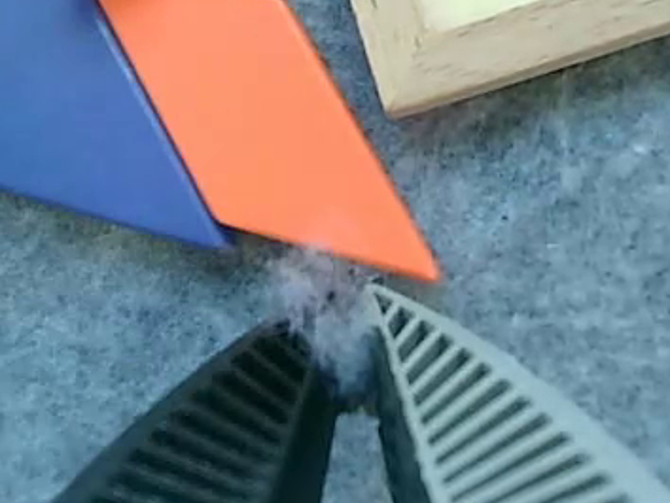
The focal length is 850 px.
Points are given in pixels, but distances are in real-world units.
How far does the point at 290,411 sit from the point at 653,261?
0.060 m

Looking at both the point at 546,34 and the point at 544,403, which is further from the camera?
the point at 546,34

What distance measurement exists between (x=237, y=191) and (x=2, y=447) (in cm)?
5.8

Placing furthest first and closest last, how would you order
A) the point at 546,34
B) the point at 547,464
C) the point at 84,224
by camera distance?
the point at 84,224
the point at 546,34
the point at 547,464

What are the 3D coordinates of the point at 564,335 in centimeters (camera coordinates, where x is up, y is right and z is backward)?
(-1.3, 3.5, -13.0)

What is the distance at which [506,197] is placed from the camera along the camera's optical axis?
130mm

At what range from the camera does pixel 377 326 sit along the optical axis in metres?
0.118

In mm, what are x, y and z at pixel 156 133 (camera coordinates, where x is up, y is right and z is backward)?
(18, -27, -129)

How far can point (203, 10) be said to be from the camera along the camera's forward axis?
0.419 ft

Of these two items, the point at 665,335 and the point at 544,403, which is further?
the point at 665,335

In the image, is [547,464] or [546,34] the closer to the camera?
[547,464]

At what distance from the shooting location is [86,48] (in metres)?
0.131

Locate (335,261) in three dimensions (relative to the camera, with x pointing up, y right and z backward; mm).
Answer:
(-2, 0, -128)

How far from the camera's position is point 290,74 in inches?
4.96

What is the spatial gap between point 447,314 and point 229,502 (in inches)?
2.06

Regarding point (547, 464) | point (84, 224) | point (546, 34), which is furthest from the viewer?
point (84, 224)

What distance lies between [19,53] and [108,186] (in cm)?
2.5

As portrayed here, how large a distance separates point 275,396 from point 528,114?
0.058 metres

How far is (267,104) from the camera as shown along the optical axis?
0.415 feet

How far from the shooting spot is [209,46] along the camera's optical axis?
0.419 feet

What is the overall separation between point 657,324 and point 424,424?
0.166 ft

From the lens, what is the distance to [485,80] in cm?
12.1

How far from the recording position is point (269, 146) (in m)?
0.127
